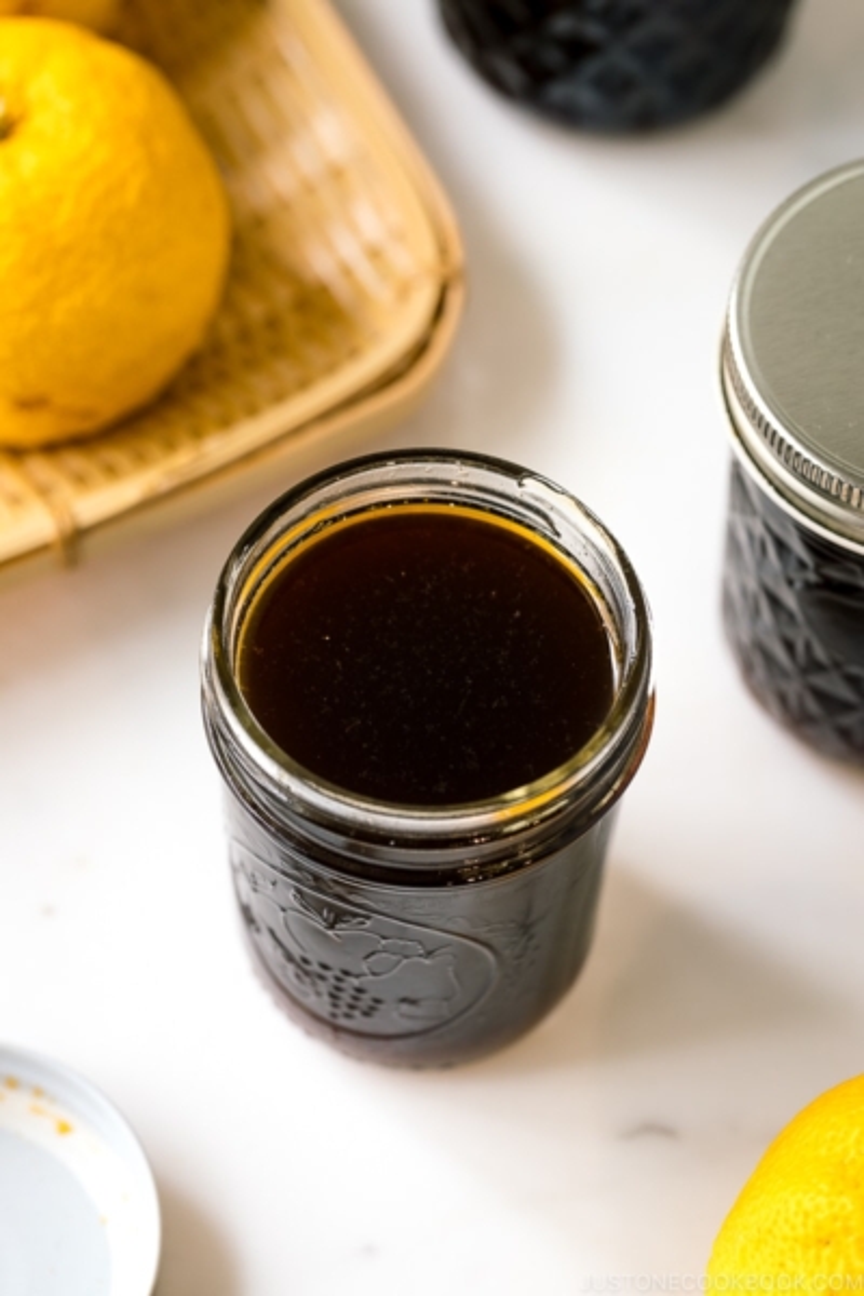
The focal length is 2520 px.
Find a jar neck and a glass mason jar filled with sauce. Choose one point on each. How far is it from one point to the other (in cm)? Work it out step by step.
Jar neck: pixel (407, 824), depth ~ 37.7 cm
Glass mason jar filled with sauce: pixel (424, 746), depth ~ 40.1 cm
Difference across the image ~ 1.1 cm
Depth difference = 40.1 - 37.7 = 2.4 cm
Distance = sqrt(difference across the image**2 + depth difference**2) = sqrt(1.1**2 + 2.4**2) = 2.6 cm
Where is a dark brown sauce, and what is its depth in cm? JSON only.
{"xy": [428, 659], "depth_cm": 40.9}
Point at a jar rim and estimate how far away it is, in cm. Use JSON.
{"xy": [407, 815], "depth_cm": 37.5}
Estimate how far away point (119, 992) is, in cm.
45.8
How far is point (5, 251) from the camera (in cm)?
45.8
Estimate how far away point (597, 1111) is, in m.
0.45
